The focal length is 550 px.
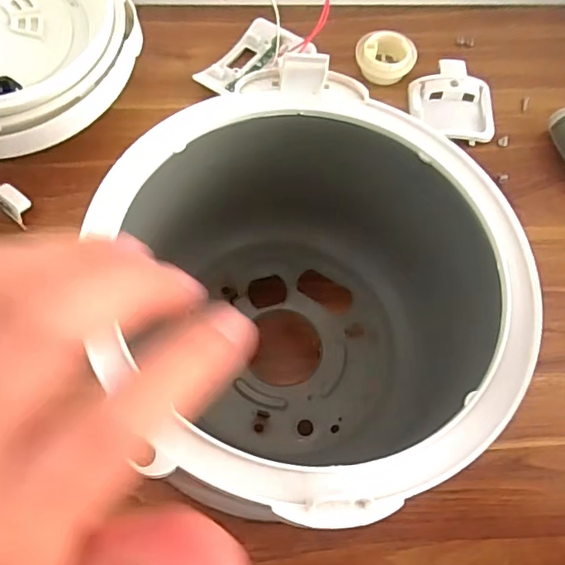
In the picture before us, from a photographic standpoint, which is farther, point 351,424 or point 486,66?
point 486,66

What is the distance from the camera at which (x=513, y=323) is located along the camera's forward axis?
9.62 inches

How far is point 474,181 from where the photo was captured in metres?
0.28

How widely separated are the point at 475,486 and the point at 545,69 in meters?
0.40

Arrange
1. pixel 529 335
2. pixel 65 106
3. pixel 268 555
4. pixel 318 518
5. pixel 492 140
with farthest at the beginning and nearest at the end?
pixel 492 140, pixel 65 106, pixel 268 555, pixel 529 335, pixel 318 518

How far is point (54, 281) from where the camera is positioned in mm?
133

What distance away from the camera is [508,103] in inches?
19.67

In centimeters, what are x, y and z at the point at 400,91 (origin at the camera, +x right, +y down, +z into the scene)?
(10.7, -17.5, 49.8)

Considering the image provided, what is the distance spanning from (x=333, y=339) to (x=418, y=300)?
0.06 metres

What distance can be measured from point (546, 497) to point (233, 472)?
0.786 feet

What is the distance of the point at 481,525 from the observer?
33.8cm

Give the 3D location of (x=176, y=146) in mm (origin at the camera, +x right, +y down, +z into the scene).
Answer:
(-52, -66, 267)

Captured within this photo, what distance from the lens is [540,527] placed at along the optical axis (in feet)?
1.11

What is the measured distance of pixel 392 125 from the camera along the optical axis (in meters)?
0.29

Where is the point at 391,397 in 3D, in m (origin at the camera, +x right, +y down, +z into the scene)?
(0.067, 0.072, 0.339)

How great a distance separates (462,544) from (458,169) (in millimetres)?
224

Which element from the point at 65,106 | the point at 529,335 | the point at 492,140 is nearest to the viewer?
the point at 529,335

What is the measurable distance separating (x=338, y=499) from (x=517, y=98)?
0.44 meters

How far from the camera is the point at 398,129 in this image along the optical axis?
29.0 centimetres

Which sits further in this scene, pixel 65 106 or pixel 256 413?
pixel 65 106

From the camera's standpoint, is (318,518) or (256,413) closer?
(318,518)

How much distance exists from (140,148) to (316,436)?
19.1cm

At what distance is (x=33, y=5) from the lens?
1.428 feet
